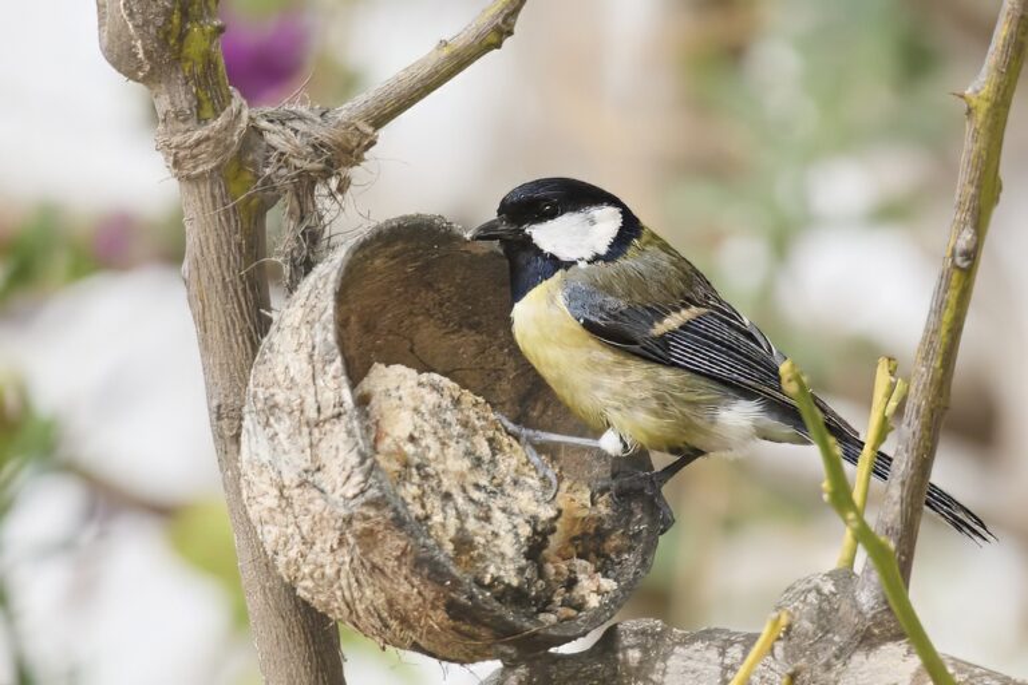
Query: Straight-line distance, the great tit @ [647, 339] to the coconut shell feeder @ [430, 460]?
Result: 0.075 m.
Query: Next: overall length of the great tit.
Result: 0.144 m.
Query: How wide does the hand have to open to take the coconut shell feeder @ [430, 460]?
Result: 0.094 m.
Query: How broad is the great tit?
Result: 0.053 m.
